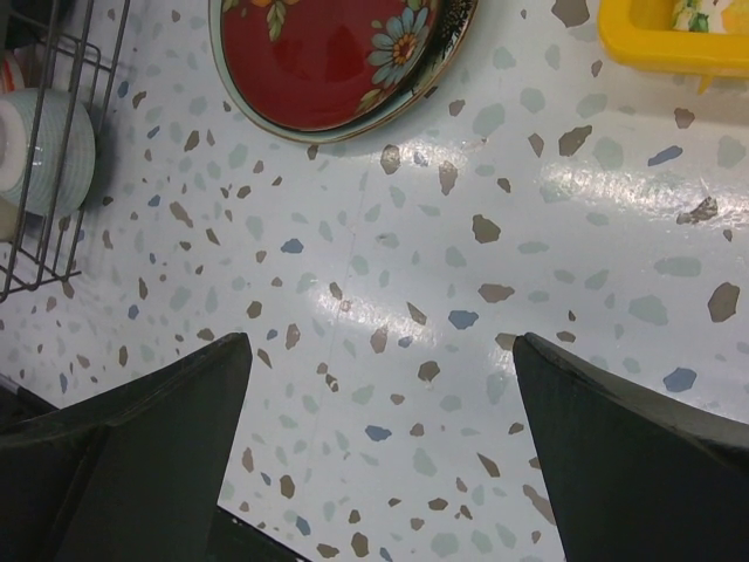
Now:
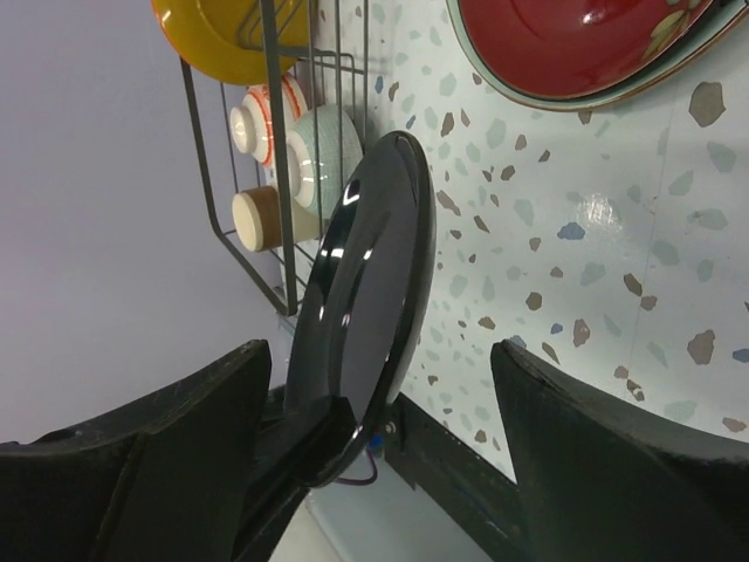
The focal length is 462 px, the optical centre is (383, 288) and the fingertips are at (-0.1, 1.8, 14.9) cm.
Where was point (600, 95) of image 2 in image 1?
[325, 133]
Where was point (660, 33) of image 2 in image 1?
[366, 99]
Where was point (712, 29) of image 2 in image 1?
[396, 105]
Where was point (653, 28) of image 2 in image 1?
[362, 96]
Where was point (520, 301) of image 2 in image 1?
[241, 310]
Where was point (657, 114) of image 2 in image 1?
[361, 161]
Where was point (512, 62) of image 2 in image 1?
[262, 95]
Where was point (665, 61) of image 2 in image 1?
[369, 118]
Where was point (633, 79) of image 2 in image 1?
[348, 125]
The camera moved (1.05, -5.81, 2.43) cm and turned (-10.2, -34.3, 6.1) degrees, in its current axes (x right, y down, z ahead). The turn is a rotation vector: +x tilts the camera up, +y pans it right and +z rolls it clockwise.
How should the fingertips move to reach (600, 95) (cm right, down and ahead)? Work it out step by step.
Match in image 1: (325, 133)
Lens distortion: small
Corrected for the turn = (325, 133) rotated by (10.2, 34.3, -6.1) degrees = (602, 1)
Shift in y = 1 - 95 = -94 px
Pixels from centre = 1 - 288 = -287 px
Depth = (focal length * move down - pixels from centre * move ahead) / shift = (462 * (-5.81) - (-287) * 2.43) / (-94) = (-2684.22 - (-697.41)) / (-94) = -1986.81 / (-94) = 21.1 cm
Right of the camera ≈ 10.1 cm
Down from the camera ≈ -8.9 cm
Offset = (right, down, depth) - fingertips = (10.1, -8.9, 21.1) - (-0.1, 1.8, 14.9) = (10.2, -10.7, 6.2) cm
Between the fingers? no
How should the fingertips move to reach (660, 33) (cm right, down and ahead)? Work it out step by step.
Match in image 1: (366, 99)
Lens distortion: small
Corrected for the turn = (366, 99) rotated by (10.2, 34.3, -6.1) degrees = (656, -66)
Shift in y = -66 - 33 = -99 px
Pixels from centre = -66 - 288 = -354 px
Depth = (focal length * move down - pixels from centre * move ahead) / shift = (462 * (-5.81) - (-354) * 2.43) / (-99) = (-2684.22 - (-860.22)) / (-99) = -1824 / (-99) = 18.4 cm
Right of the camera ≈ 11.2 cm
Down from the camera ≈ -10.3 cm
Offset = (right, down, depth) - fingertips = (11.2, -10.3, 18.4) - (-0.1, 1.8, 14.9) = (11.3, -12.1, 3.5) cm
Between the fingers? no
